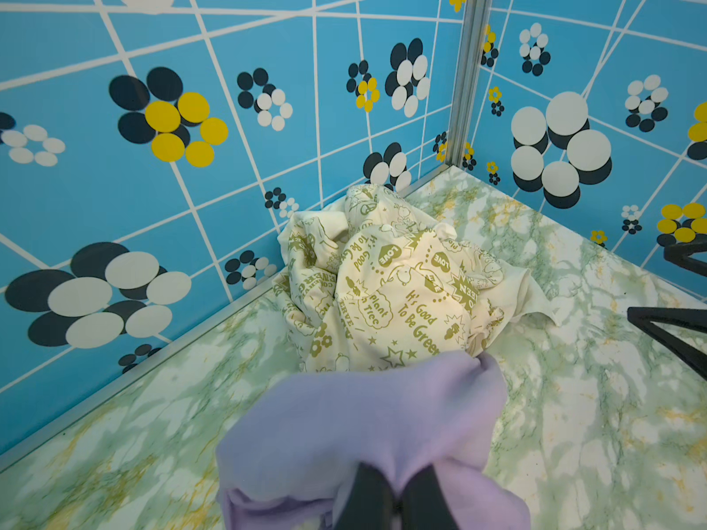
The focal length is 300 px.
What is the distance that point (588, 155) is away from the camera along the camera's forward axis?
51.9 centimetres

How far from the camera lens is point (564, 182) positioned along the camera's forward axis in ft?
1.905

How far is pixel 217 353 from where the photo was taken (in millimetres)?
495

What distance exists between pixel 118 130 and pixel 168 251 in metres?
0.160

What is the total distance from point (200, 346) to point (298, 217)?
0.242m

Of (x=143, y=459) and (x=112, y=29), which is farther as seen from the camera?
(x=143, y=459)

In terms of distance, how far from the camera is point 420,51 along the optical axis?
0.532 metres

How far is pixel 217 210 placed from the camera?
0.470 metres

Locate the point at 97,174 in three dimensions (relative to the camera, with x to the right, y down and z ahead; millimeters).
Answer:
(-277, -95, 363)

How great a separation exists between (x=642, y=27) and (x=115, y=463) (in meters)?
0.917

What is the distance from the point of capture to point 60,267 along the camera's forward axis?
0.394m

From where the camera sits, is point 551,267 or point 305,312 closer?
point 305,312

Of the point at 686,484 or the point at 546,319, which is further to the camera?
the point at 546,319

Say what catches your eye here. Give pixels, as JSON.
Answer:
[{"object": "cloth", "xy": [364, 413]}]

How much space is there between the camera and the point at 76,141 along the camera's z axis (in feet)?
1.107

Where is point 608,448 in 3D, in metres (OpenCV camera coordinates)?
(0.323, 0.219, 0.350)

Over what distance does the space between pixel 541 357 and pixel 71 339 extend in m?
0.649

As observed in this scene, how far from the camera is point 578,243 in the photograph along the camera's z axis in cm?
54.2
